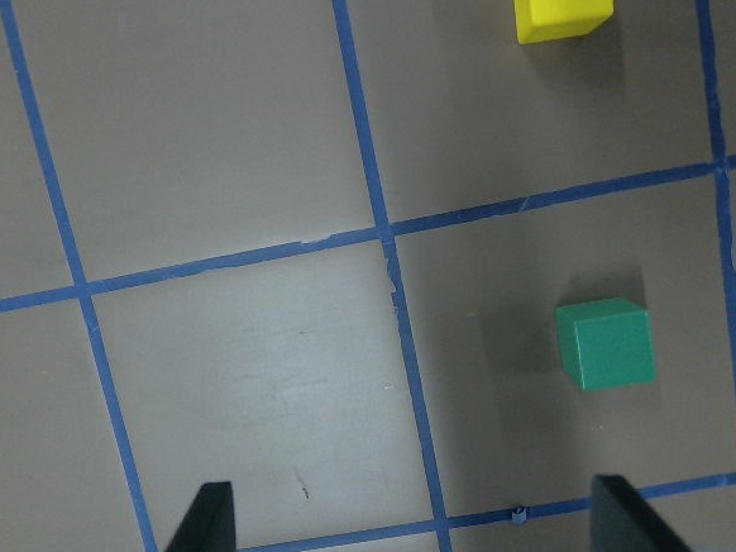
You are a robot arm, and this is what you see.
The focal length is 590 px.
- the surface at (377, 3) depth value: 411 millimetres
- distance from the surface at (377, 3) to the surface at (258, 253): 197 millimetres
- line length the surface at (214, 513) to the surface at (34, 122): 410 millimetres
